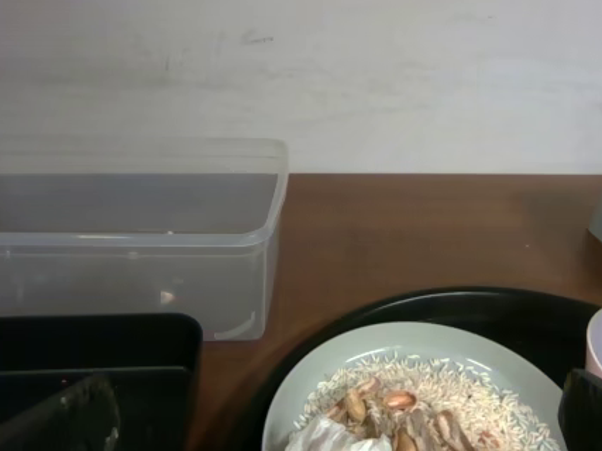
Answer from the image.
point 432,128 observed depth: 59.0 cm.
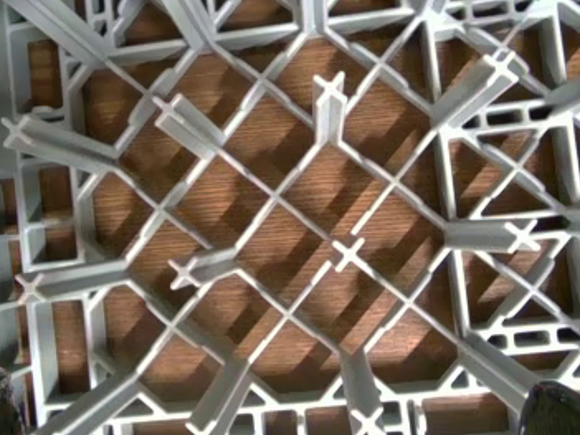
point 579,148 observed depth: 24.8 cm.
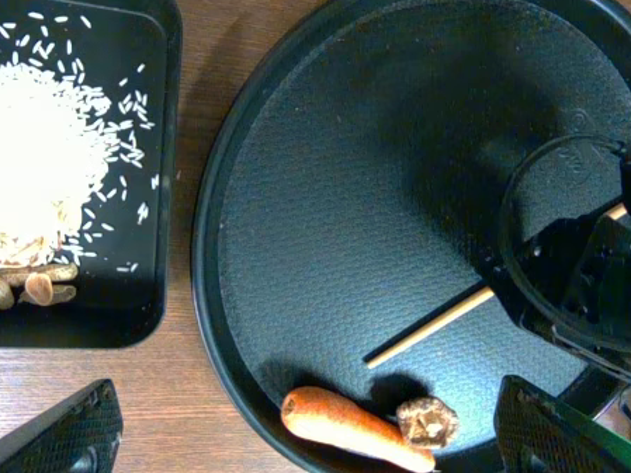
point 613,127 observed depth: 32.7 cm.
